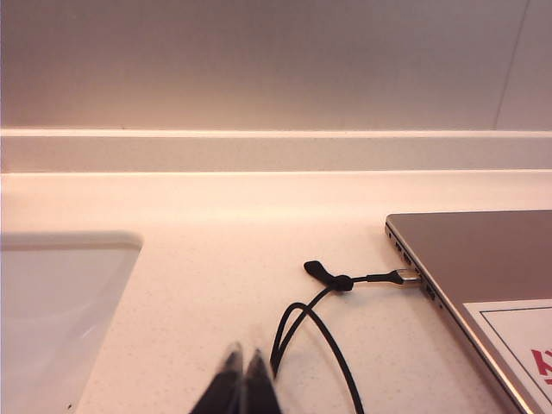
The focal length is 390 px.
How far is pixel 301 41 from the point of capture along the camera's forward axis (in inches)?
18.30

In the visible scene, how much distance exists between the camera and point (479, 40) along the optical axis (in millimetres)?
486

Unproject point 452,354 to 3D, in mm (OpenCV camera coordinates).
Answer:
(107, 93, 248)

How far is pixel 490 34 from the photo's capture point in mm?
484

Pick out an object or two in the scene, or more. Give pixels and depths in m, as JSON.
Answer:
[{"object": "laptop", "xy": [483, 259], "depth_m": 0.310}, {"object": "sink basin", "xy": [52, 302], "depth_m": 0.287}]

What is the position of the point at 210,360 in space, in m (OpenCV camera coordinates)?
(-0.045, 0.093, 0.239)

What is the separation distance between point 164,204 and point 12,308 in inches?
6.96

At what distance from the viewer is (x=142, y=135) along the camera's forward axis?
1.581 feet

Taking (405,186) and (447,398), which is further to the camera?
(405,186)

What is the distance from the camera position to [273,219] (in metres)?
0.40

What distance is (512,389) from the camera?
0.667 ft

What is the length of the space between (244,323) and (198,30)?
341mm

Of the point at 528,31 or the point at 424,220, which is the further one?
the point at 528,31

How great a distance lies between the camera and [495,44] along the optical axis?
49.0 centimetres

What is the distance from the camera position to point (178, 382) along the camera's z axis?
0.736ft

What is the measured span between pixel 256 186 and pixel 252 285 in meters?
0.20

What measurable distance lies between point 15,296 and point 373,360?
26.2 cm

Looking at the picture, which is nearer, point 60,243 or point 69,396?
point 69,396
